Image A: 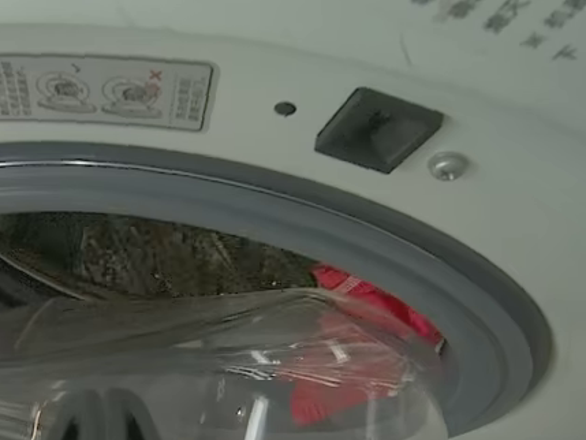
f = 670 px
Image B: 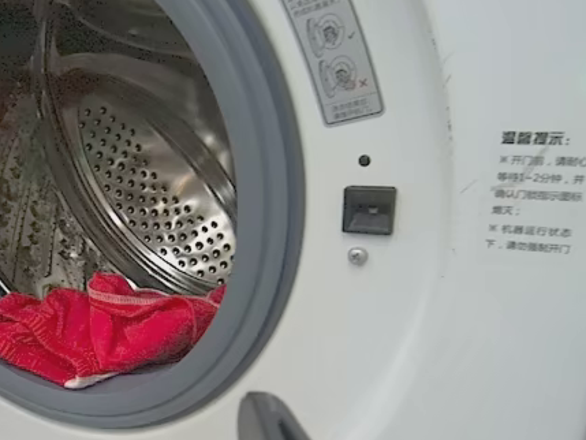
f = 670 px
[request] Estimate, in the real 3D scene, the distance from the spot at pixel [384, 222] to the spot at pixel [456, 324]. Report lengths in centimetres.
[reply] 5.4 centimeters.
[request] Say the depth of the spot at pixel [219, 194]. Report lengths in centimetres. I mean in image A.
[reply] 20.3 centimeters.
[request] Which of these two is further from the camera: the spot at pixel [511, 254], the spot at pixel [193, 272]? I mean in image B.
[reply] The spot at pixel [193, 272].
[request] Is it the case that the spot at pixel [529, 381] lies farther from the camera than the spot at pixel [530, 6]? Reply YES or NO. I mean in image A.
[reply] YES.
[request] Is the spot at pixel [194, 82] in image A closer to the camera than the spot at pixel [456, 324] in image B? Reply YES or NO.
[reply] YES.
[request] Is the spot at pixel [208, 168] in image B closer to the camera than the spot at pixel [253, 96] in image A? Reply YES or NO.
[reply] NO.
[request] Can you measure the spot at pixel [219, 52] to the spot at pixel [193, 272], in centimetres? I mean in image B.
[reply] 47.0 centimeters.
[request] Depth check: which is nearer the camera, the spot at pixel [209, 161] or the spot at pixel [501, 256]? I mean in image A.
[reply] The spot at pixel [209, 161].
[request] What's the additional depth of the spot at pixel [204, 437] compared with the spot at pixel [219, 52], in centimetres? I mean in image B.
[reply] 8.8 centimeters.
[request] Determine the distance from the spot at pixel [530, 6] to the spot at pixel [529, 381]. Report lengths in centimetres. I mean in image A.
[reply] 19.7 centimeters.
